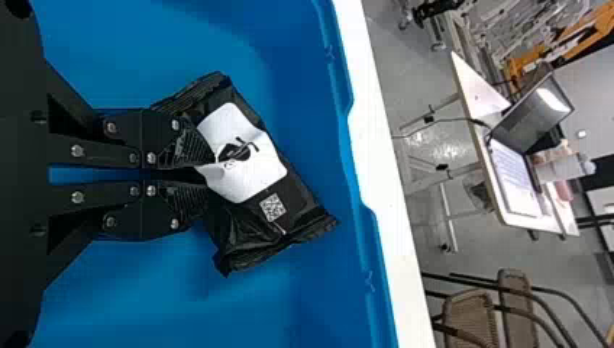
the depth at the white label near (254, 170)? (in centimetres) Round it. 19 cm
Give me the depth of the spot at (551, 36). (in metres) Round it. 4.23 m
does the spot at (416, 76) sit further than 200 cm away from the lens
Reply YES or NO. YES
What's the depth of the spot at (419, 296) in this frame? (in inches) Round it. 15 in
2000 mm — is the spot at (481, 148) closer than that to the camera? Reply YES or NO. YES
